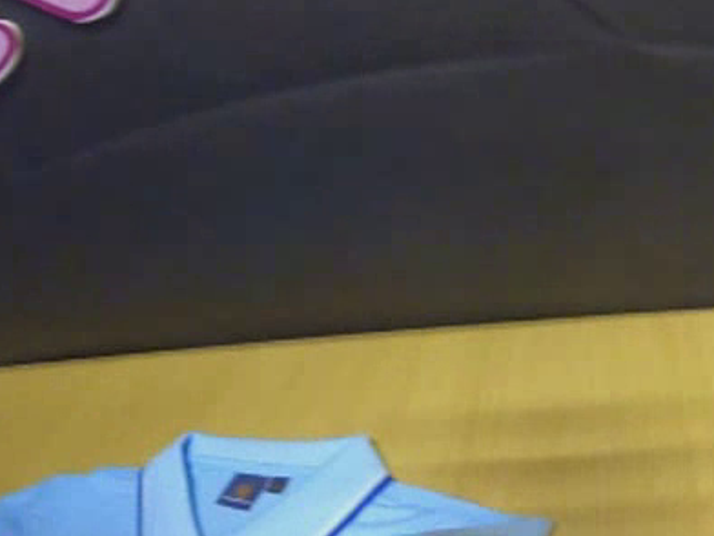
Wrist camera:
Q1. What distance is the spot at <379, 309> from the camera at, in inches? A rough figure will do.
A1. Roughly 17 in from the viewpoint.

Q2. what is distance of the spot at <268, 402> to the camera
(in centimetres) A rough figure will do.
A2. I'd estimate 41 cm.

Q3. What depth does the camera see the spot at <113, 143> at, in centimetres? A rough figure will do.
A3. Estimated at 33 cm.

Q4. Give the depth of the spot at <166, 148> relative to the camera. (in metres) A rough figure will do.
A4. Depth: 0.34 m.

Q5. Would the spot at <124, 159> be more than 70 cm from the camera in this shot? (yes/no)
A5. no

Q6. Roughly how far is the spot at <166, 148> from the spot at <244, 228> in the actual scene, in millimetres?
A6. About 82 mm.

